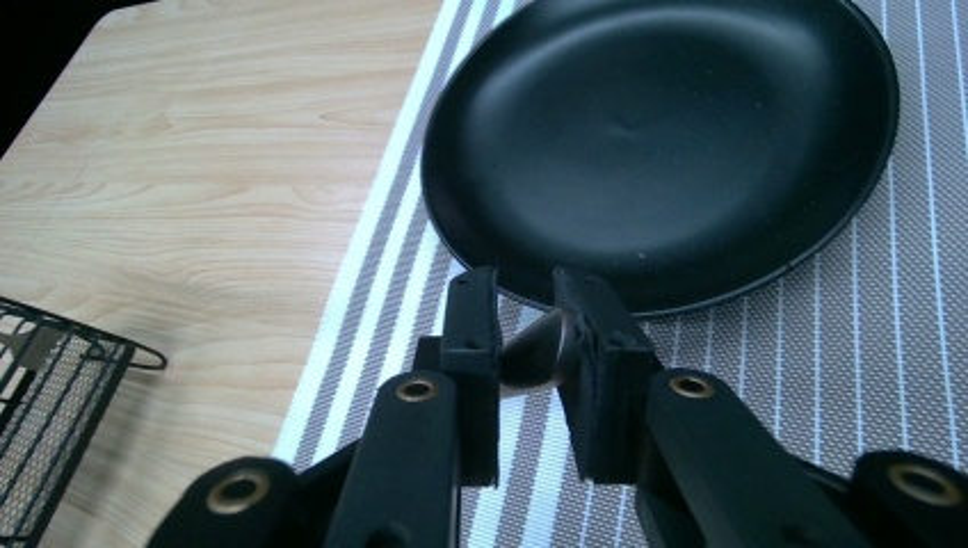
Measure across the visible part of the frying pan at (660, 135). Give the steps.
True size ≈ 20.4 cm
Opposite edges: (423, 158), (886, 158)
Size in the image = 886 − 423 = 463 px
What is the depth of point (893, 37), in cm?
23.4
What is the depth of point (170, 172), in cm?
40.0
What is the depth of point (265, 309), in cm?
30.1
